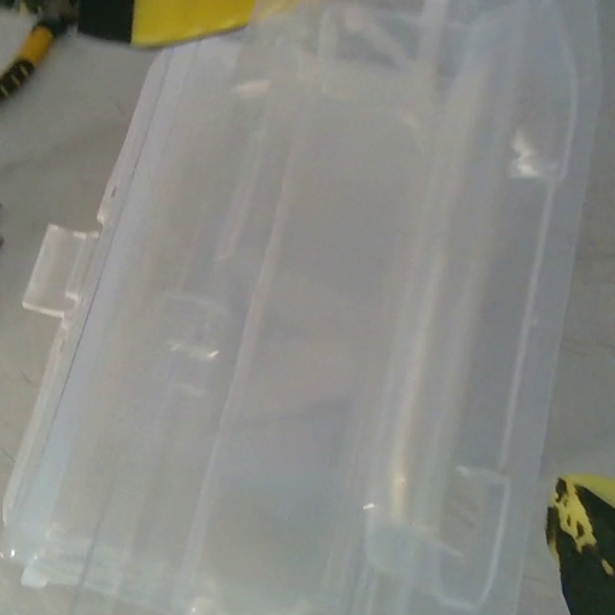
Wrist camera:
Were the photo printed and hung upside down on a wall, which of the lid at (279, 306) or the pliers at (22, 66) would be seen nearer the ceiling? the lid
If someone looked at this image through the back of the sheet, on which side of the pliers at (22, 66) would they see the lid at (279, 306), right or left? left
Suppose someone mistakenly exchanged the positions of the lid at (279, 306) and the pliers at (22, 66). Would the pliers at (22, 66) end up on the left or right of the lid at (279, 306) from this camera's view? right
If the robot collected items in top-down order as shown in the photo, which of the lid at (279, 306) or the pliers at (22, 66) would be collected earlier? the pliers
